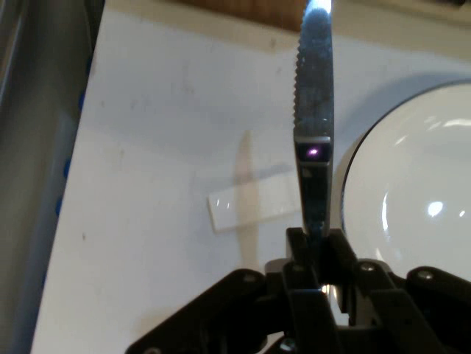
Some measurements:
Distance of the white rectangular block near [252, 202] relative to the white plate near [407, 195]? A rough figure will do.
roughly 120 mm

